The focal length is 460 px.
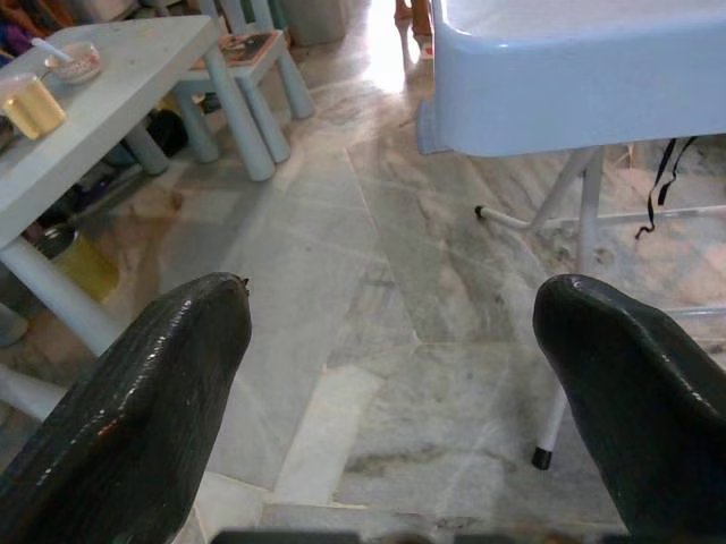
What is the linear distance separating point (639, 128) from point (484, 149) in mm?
51

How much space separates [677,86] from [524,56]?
0.160 feet

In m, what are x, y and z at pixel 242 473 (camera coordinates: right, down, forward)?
(-0.227, 0.363, 0.838)

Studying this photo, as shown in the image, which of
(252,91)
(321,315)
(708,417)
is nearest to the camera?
(708,417)

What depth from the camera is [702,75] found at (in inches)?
5.60

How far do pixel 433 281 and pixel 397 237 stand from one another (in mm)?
167

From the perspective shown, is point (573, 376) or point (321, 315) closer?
point (573, 376)

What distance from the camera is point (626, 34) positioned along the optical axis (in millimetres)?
140

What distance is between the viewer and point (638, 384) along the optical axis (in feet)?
0.233

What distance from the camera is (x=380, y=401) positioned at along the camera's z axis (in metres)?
0.878

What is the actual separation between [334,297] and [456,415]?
376 millimetres

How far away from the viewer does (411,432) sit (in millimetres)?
835

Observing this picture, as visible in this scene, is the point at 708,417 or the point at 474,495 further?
the point at 474,495

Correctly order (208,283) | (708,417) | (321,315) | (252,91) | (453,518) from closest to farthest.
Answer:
1. (708,417)
2. (208,283)
3. (453,518)
4. (321,315)
5. (252,91)

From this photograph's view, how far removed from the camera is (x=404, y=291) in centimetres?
102.5

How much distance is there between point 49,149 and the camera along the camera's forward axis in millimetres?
785

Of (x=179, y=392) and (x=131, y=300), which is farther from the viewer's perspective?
(x=131, y=300)

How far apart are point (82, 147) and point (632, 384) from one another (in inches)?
36.19

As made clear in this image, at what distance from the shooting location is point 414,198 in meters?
1.211

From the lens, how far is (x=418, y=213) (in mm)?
1175

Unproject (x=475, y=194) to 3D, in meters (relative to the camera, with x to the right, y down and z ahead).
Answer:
(0.278, -0.203, 1.185)

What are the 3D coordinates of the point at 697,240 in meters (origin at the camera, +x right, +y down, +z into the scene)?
(0.702, -0.070, 0.979)

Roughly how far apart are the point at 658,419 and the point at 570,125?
0.117 m
